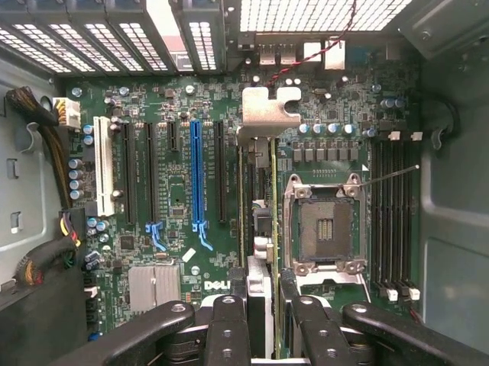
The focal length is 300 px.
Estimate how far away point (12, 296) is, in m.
0.186
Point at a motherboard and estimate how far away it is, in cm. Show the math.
Location: (192, 201)
Opposite edges: (73, 200), (416, 180)
Size in the image = √((416 - 73)² + (200 - 180)²) = 344 px
True size ≈ 31.6 cm
Depth = focal length × true size / size in the image = 300 × 31.6 / 344 = 27.6 cm
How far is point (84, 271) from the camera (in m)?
0.269
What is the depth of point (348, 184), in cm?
27.5
